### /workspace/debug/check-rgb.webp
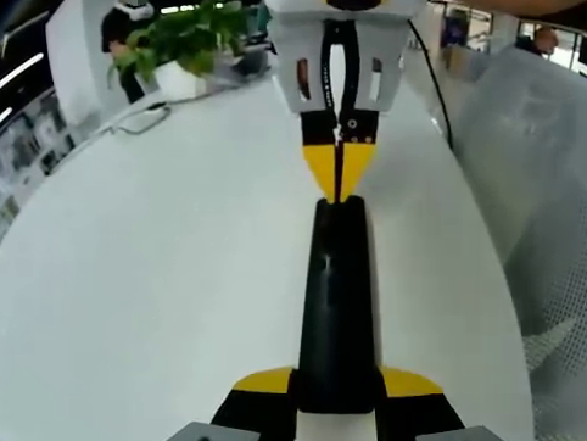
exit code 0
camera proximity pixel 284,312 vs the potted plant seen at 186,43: pixel 284,312
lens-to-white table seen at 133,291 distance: 180 millimeters
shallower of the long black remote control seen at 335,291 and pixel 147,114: the long black remote control seen at 335,291
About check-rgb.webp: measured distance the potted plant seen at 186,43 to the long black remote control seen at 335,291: 640 millimeters
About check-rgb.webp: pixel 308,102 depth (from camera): 149 millimeters
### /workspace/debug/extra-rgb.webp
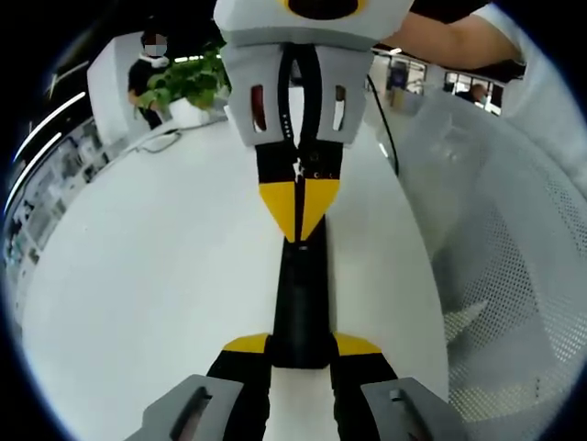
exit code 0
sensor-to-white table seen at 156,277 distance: 156 millimeters
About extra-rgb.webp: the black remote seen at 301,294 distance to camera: 136 millimeters
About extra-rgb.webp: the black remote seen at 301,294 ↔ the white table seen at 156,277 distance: 150 millimeters
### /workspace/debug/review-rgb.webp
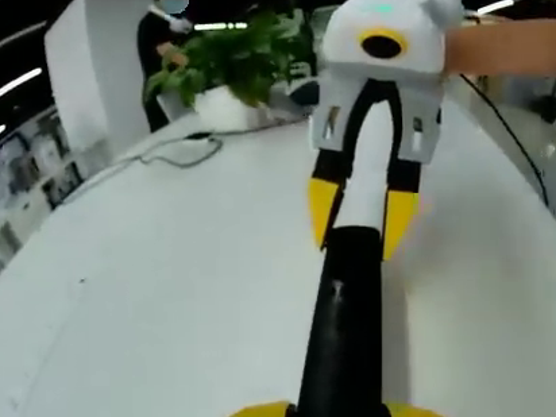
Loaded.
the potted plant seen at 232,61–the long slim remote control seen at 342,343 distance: 601 millimeters
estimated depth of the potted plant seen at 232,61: 559 millimeters
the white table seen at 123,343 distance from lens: 222 millimeters
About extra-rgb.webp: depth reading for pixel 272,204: 114 millimeters
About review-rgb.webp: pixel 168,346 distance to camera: 209 millimeters
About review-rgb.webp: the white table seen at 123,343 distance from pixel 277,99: 570 millimeters
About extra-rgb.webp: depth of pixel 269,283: 153 millimeters
